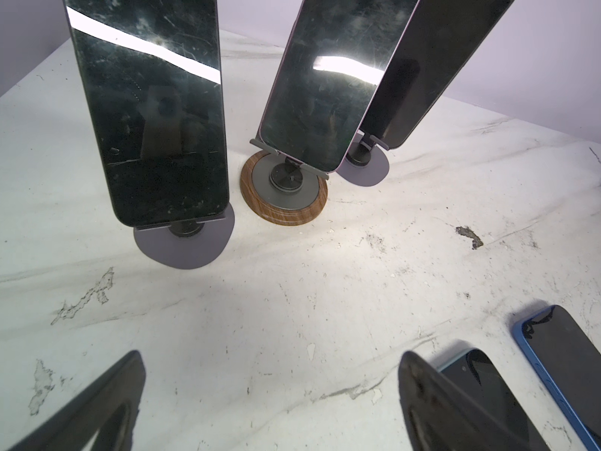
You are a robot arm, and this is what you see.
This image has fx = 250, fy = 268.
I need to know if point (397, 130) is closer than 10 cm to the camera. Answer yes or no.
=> No
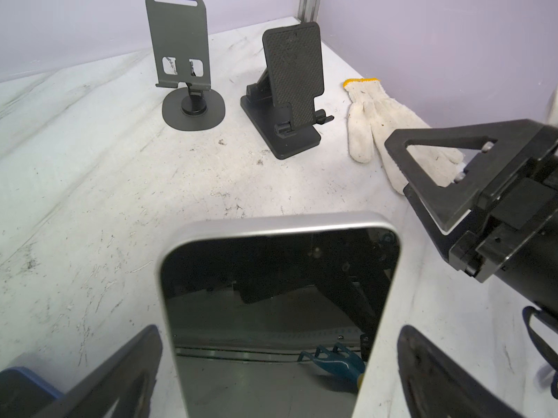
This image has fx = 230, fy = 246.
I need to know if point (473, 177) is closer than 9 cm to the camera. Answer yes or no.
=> No
